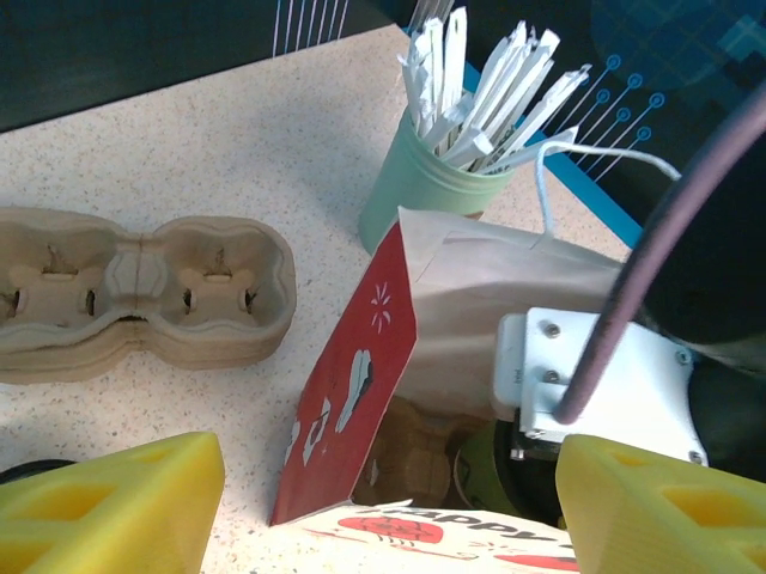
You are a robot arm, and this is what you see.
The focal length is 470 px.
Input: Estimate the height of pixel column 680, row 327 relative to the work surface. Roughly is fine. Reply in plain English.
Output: Measured up from the work surface, pixel column 680, row 327 is at 13 in.
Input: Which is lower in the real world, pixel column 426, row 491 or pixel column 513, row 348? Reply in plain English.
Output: Of pixel column 426, row 491 and pixel column 513, row 348, pixel column 426, row 491 is lower.
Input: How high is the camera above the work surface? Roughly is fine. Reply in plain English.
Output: The lens's height over the work surface is 16 in.
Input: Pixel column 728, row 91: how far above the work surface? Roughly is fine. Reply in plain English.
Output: Relative to the work surface, the height of pixel column 728, row 91 is 7 in.
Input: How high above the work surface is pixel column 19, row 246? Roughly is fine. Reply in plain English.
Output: Pixel column 19, row 246 is 3 in above the work surface.
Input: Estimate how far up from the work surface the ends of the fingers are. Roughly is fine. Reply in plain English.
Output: The tool tip's height over the work surface is 12 in.
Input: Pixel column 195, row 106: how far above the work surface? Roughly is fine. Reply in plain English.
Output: Relative to the work surface, the height of pixel column 195, row 106 is 0 in.
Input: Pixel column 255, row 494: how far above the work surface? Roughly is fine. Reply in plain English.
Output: Relative to the work surface, the height of pixel column 255, row 494 is 0 in.
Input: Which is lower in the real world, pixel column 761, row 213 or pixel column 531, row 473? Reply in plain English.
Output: Of pixel column 761, row 213 and pixel column 531, row 473, pixel column 531, row 473 is lower.
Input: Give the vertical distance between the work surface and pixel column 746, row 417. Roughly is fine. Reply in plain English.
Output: Relative to the work surface, the height of pixel column 746, row 417 is 11 in.
